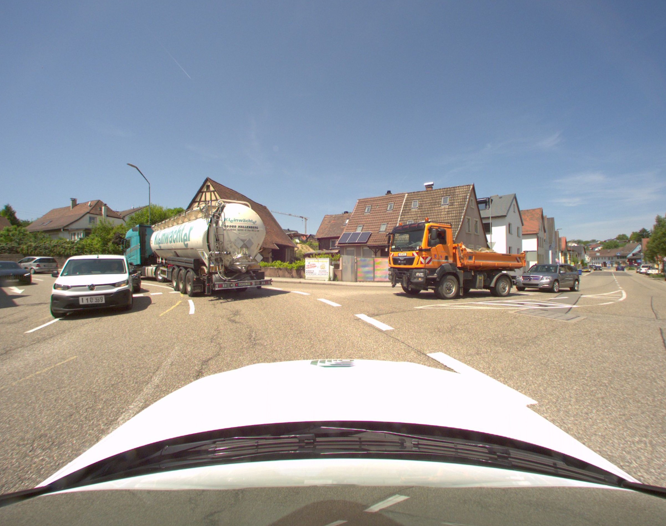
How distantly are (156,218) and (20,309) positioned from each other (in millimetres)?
18367

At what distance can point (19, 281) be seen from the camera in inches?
623

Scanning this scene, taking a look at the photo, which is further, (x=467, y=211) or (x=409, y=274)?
(x=467, y=211)

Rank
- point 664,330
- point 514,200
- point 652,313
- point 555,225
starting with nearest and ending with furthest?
point 664,330 < point 652,313 < point 514,200 < point 555,225

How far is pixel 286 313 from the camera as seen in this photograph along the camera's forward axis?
746 centimetres

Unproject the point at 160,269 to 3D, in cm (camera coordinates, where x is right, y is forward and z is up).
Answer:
(-1108, 1701, -42)

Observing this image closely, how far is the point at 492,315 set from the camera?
7329mm

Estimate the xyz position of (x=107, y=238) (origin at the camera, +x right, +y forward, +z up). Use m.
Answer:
(-22.76, 26.62, 2.40)

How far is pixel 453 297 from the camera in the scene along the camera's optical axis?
11.2 metres

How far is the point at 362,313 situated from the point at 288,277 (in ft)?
46.2

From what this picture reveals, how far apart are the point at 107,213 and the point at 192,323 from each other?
5062 cm

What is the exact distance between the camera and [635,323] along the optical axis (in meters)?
6.80

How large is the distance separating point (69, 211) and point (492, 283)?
62082 mm

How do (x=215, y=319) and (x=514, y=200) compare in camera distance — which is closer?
(x=215, y=319)

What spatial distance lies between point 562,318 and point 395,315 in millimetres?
4412

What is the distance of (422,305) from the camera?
863 cm

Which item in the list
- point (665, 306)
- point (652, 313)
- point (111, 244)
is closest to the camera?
point (652, 313)

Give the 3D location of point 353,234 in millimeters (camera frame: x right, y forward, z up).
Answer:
(1924, 26179, 2768)

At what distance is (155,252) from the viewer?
17.3 m

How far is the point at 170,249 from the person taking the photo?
1399 cm

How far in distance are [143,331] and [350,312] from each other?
4933mm

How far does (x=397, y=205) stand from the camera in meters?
26.2

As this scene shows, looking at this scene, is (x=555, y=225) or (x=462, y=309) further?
(x=555, y=225)
